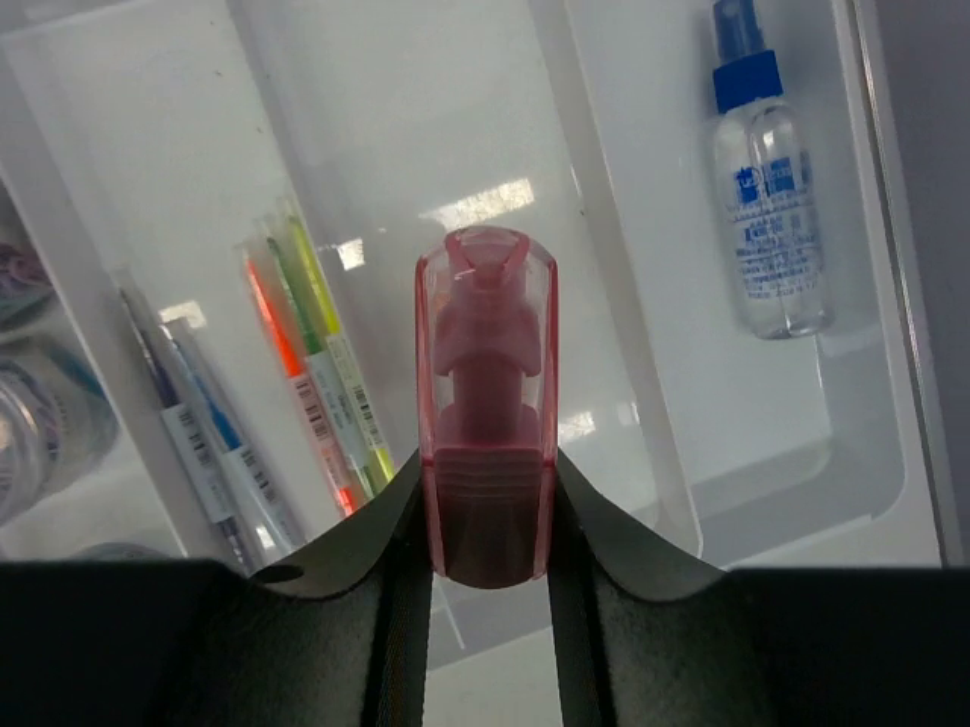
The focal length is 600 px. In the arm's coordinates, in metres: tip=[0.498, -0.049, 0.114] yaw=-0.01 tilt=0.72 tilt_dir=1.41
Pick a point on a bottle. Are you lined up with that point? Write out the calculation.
Bottle: pixel (763, 165)
Spot straight below the gripper: (491, 444)
Gap right in the image ≈ 0.116 m
Gap up in the image ≈ 0.084 m
Image right, in the arm's axes = (cos(yaw), sin(yaw)) = (cos(-0.01), sin(-0.01)) = (1.000, -0.010)
Image up, in the arm's axes = (-sin(yaw), cos(yaw)) = (0.010, 1.000)
Move = gap right × image right + gap up × image up = 0.116 × (1.000, -0.010) + 0.084 × (0.010, 1.000) = (0.117, 0.083) m
Target = tip + move = (0.498, -0.049) + (0.117, 0.083) = (0.615, 0.034) m
Distance to move = √(0.117² + 0.083²) = 0.143 m
Lined up (within 0.02 m)? 0.143 ≥ 0.02, so no
